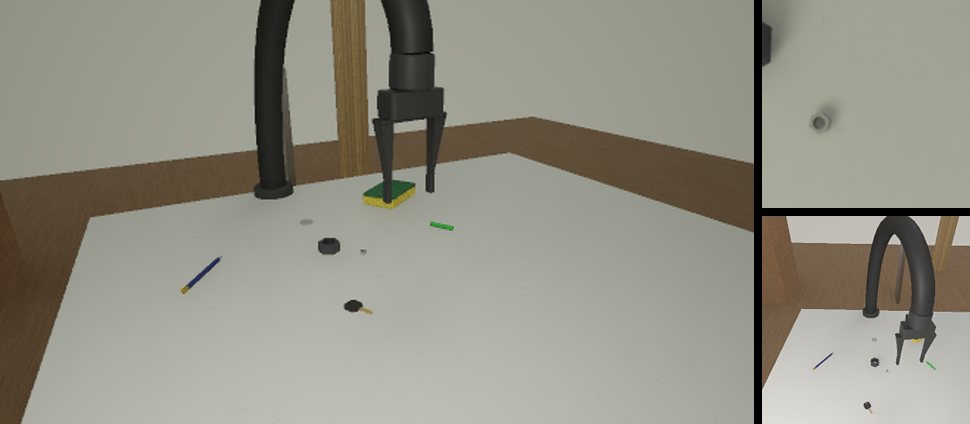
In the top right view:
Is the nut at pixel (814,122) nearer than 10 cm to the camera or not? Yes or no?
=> No.
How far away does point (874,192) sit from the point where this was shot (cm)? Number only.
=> 22.8
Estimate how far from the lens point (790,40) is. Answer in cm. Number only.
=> 24.0
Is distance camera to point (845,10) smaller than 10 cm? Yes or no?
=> No.
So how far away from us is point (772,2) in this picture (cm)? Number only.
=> 24.3
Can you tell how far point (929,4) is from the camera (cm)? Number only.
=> 22.7
